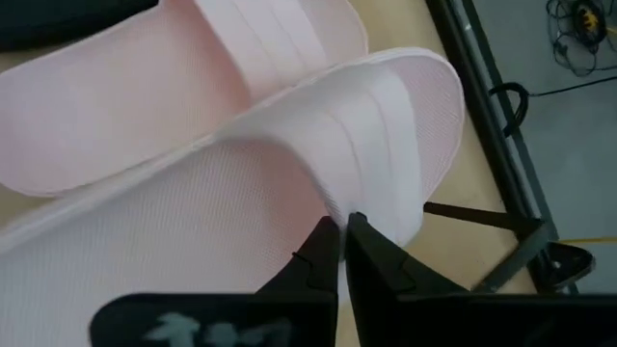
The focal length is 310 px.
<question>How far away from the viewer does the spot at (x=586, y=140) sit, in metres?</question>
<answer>1.753 m.</answer>
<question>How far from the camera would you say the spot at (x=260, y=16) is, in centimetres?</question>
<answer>Depth: 19.0 cm.</answer>
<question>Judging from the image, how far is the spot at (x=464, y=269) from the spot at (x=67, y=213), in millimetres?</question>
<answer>Close to 387 mm.</answer>
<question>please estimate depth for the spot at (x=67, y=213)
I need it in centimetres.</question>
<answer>Maybe 11.8 cm.</answer>
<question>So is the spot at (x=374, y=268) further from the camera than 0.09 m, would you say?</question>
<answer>No.</answer>
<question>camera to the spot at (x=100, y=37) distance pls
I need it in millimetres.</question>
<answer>Estimated at 182 mm.</answer>
